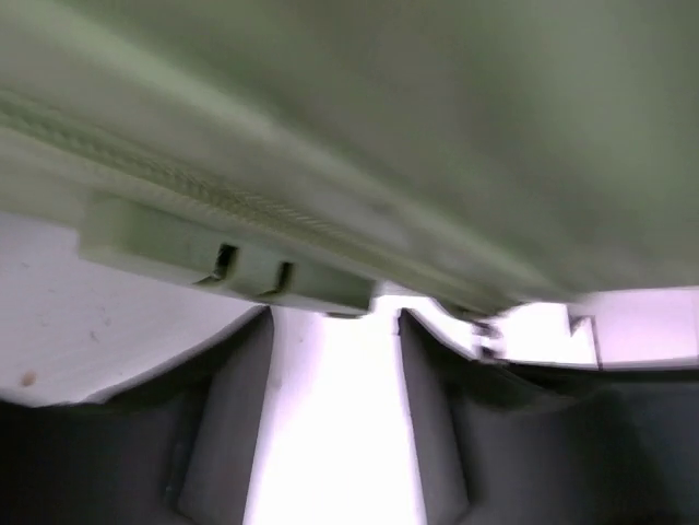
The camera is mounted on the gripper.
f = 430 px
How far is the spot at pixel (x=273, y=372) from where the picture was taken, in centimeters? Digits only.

22.4

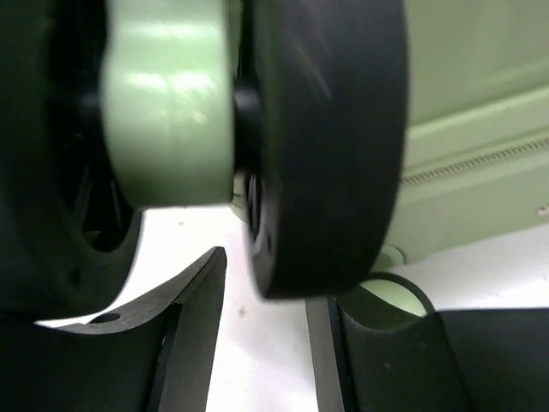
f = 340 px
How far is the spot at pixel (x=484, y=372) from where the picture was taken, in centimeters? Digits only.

3.0

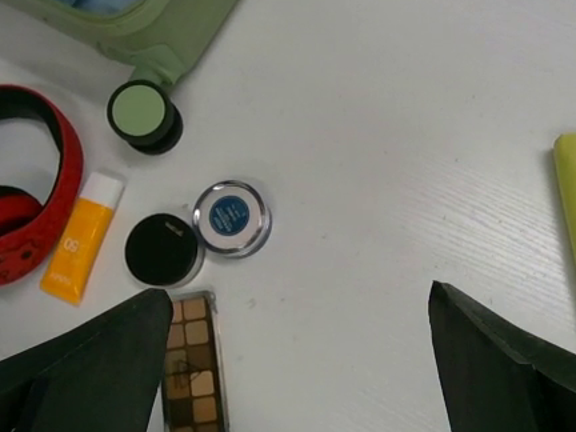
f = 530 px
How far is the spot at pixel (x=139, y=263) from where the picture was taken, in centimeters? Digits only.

44.3

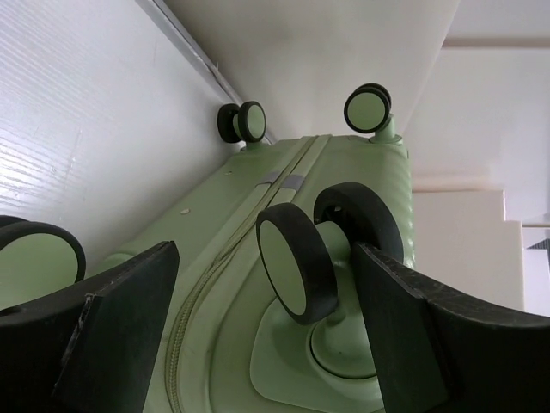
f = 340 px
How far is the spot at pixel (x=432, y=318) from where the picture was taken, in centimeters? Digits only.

7.4

